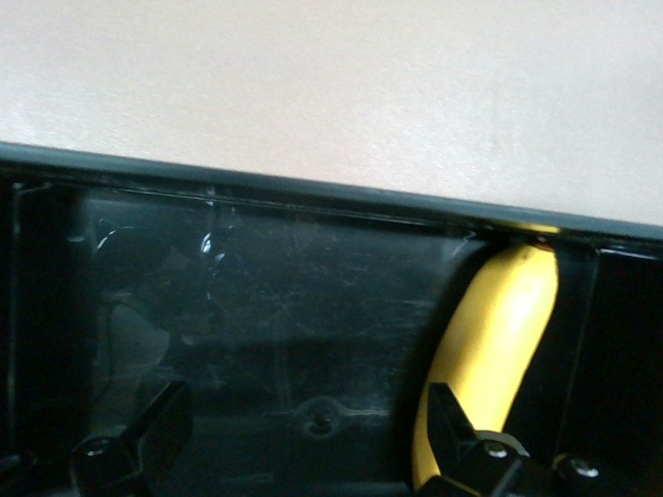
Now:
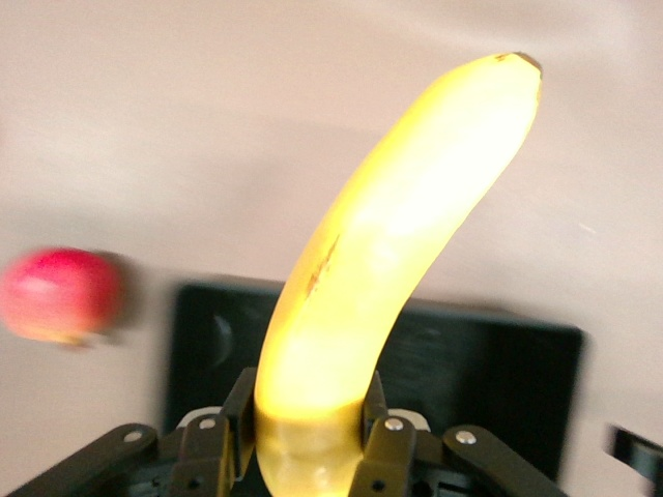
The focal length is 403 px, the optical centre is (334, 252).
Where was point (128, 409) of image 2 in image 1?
out of view
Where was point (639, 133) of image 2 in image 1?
out of view
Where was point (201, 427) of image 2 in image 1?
on the gripper
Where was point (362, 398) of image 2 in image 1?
moved
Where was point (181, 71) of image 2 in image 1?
out of view
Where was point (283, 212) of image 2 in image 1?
[115, 18]
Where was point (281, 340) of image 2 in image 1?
moved
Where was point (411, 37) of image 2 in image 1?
out of view
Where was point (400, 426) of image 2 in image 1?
on the gripper
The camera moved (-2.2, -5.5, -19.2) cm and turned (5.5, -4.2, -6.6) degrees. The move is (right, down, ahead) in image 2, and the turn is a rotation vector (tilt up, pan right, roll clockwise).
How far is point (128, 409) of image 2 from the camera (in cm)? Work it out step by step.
Match in image 1: out of view, so can't triangulate
Depth ≈ 38.2 cm
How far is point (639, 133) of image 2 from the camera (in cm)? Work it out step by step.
Match in image 1: out of view, so can't triangulate
Depth ≈ 39.9 cm
